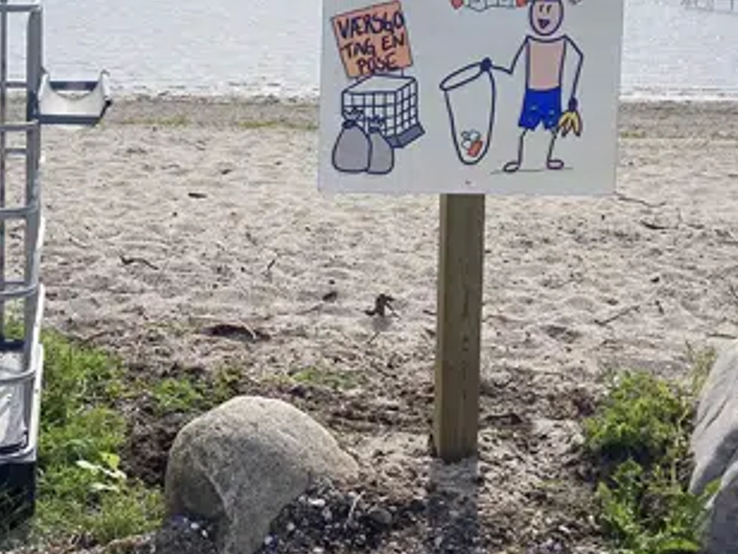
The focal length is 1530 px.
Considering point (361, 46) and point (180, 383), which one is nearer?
point (361, 46)

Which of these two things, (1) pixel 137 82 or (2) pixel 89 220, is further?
(1) pixel 137 82

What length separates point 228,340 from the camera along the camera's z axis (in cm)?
703

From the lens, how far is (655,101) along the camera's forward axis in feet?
79.4

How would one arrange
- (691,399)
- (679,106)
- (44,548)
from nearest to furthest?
(44,548) < (691,399) < (679,106)

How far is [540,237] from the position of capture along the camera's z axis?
32.2ft

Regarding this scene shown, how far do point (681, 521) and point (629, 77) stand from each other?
29666 millimetres

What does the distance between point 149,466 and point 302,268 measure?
335 cm

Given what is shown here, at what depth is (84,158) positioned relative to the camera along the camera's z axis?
12976 millimetres

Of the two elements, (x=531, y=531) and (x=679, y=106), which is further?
(x=679, y=106)

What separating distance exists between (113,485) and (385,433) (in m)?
1.15

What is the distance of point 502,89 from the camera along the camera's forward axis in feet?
17.1

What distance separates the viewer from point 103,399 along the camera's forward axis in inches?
238

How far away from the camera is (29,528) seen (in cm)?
481

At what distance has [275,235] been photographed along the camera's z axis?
9578mm

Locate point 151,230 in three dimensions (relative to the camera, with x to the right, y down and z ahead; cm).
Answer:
(-136, -29, 956)

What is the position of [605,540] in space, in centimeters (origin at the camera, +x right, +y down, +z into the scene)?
(74, 82, 504)

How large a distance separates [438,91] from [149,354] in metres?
2.16

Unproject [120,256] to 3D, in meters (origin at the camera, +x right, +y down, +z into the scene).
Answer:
(-1.41, -0.11, 8.69)

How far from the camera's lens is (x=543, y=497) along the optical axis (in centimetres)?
531

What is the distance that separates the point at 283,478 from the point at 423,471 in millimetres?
669

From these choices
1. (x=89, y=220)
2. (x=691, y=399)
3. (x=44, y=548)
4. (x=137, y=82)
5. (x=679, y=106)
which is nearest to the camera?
(x=44, y=548)

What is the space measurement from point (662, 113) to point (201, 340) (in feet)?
49.4
